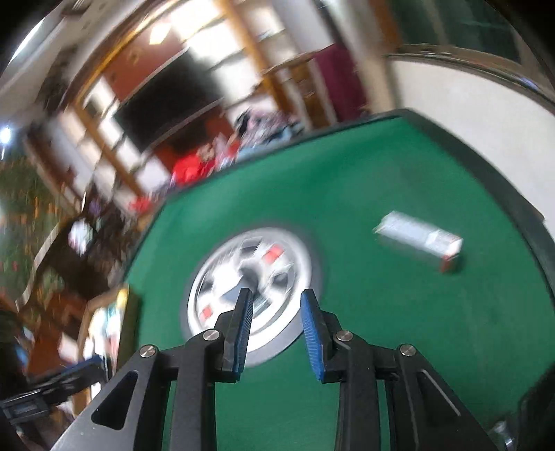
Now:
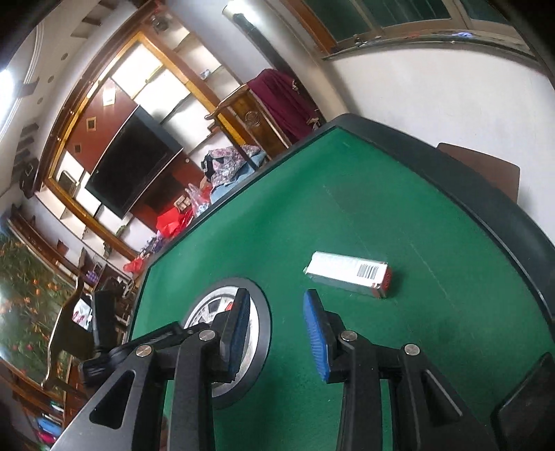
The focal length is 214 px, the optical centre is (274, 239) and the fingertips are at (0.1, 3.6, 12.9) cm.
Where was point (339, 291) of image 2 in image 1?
[403, 259]
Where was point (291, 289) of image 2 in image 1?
[352, 246]
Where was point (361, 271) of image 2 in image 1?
[434, 241]
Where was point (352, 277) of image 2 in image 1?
[424, 245]
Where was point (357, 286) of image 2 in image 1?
[426, 255]
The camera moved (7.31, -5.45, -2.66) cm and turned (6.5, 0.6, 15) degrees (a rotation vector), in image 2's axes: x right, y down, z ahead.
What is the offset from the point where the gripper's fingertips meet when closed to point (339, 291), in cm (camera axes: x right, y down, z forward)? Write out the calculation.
Match in image 1: (403, 259)
Lens distortion: too large to triangulate
Estimated depth: about 23.5 cm
Right of the camera: about 7.5 cm
Down from the camera: about 6.1 cm
From the fingertips = (right, down, depth) - fingertips = (7.5, 6.1, 23.5) - (0.1, 3.6, 12.9) = (7.4, 2.5, 10.6) cm
Would the fingertips close on that exact spot? no
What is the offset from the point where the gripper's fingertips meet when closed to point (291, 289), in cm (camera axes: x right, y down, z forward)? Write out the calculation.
Match in image 1: (352, 246)
Lens distortion: small
With the camera's turn undone = (352, 246) rotated by (-6.5, -0.6, -15) degrees = (352, 250)
Parallax in x = 352 - 291 = 61 px
Pixels from centre = 352 - 274 = 78 px
Depth = (focal length * move right - pixels from centre * move ahead) / parallax = (214 * 7.31 - 78 * (-2.66)) / 61 = (1564.34 - (-207.48)) / 61 = 1771.82 / 61 = 29.0 cm
Right of the camera: about 2.4 cm
Down from the camera: about 6.9 cm
From the fingertips = (right, down, depth) - fingertips = (2.4, 6.9, 29.0) - (0.1, 3.6, 12.9) = (2.3, 3.3, 16.1) cm
Would the fingertips close on that exact spot? no
